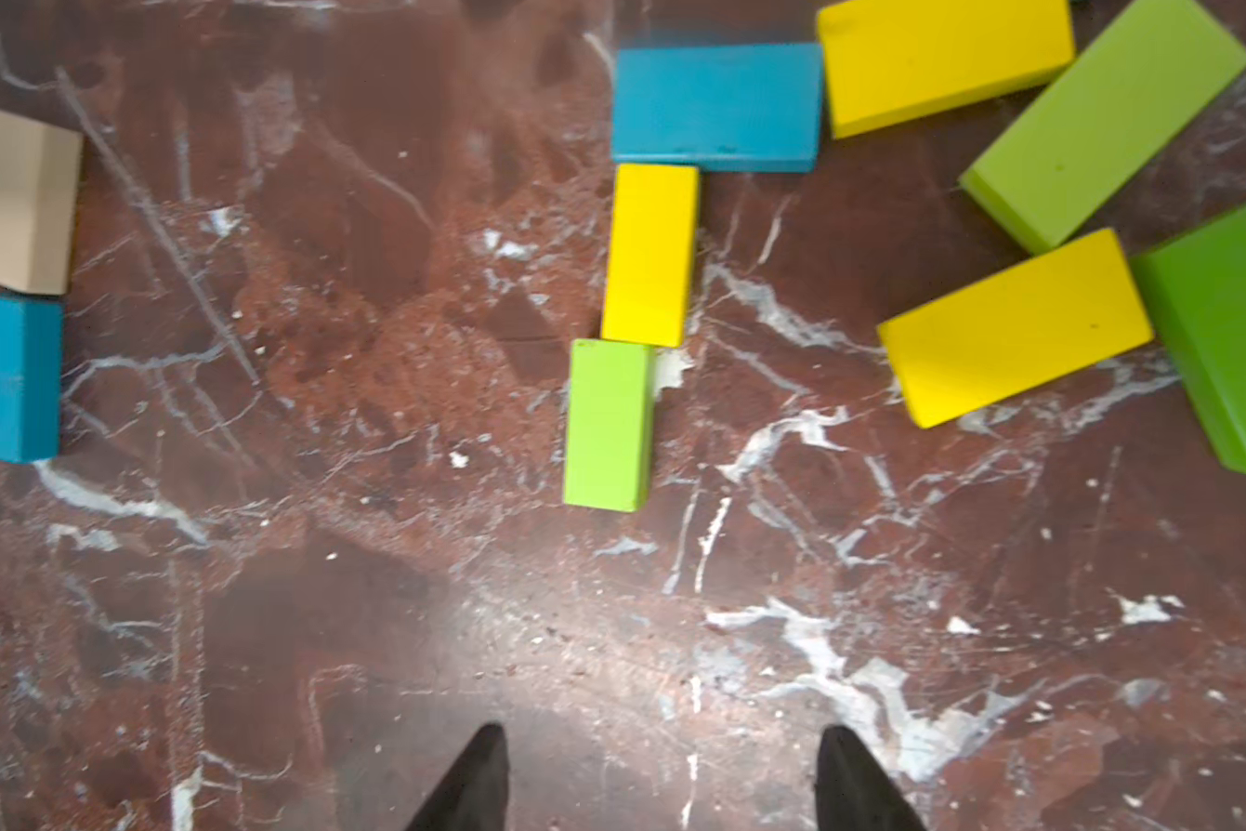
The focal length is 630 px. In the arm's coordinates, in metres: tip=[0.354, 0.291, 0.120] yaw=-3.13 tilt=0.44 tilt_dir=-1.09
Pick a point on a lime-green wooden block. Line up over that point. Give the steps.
Lime-green wooden block: pixel (609, 368)
Going straight down, the gripper lands at: (735, 532)
Offset right in the image ≈ -0.039 m
Offset up in the image ≈ 0.050 m
Image right, in the arm's axes = (cos(yaw), sin(yaw)) = (cos(-3.13), sin(-3.13)) = (-1.000, -0.012)
Image up, in the arm's axes = (-sin(yaw), cos(yaw)) = (0.012, -1.000)
Move = offset right * image right + offset up * image up = -0.039 * (-1.000, -0.012) + 0.050 * (0.012, -1.000) = (0.040, -0.050) m
Target = tip + move = (0.354, 0.291) + (0.040, -0.050) = (0.394, 0.241) m
Distance to move = sqrt(0.040^2 + (-0.050)^2) = 0.064 m
Lined up already (within 0.02 m)? 0.064 >= 0.02, so no
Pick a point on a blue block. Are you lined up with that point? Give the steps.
Blue block: pixel (714, 108)
Going straight down, the gripper lands at: (735, 532)
Offset right in the image ≈ -0.007 m
Offset up in the image ≈ 0.121 m
Image right, in the arm's axes = (cos(yaw), sin(yaw)) = (cos(-3.13), sin(-3.13)) = (-1.000, -0.012)
Image up, in the arm's axes = (-sin(yaw), cos(yaw)) = (0.012, -1.000)
Move = offset right * image right + offset up * image up = -0.007 * (-1.000, -0.012) + 0.121 * (0.012, -1.000) = (0.008, -0.121) m
Target = tip + move = (0.354, 0.291) + (0.008, -0.121) = (0.362, 0.170) m
Distance to move = sqrt(0.008^2 + (-0.121)^2) = 0.121 m
Lined up (within 0.02 m)? 0.121 >= 0.02, so no
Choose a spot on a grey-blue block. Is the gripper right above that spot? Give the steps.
Grey-blue block: pixel (7, 325)
Going straight down, the gripper lands at: (735, 532)
Offset right in the image ≈ -0.278 m
Offset up in the image ≈ 0.063 m
Image right, in the arm's axes = (cos(yaw), sin(yaw)) = (cos(-3.13), sin(-3.13)) = (-1.000, -0.012)
Image up, in the arm's axes = (-sin(yaw), cos(yaw)) = (0.012, -1.000)
Move = offset right * image right + offset up * image up = -0.278 * (-1.000, -0.012) + 0.063 * (0.012, -1.000) = (0.279, -0.060) m
Target = tip + move = (0.354, 0.291) + (0.279, -0.060) = (0.633, 0.231) m
Distance to move = sqrt(0.279^2 + (-0.060)^2) = 0.285 m
Lined up (within 0.02 m)? 0.285 >= 0.02, so no
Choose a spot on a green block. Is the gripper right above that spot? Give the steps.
Green block: pixel (1166, 58)
Going straight down, the gripper lands at: (735, 532)
Offset right in the image ≈ 0.107 m
Offset up in the image ≈ 0.125 m
Image right, in the arm's axes = (cos(yaw), sin(yaw)) = (cos(-3.13), sin(-3.13)) = (-1.000, -0.012)
Image up, in the arm's axes = (-sin(yaw), cos(yaw)) = (0.012, -1.000)
Move = offset right * image right + offset up * image up = 0.107 * (-1.000, -0.012) + 0.125 * (0.012, -1.000) = (-0.105, -0.126) m
Target = tip + move = (0.354, 0.291) + (-0.105, -0.126) = (0.249, 0.165) m
Distance to move = sqrt((-0.105)^2 + (-0.126)^2) = 0.164 m
Lined up (within 0.02 m)? 0.164 >= 0.02, so no
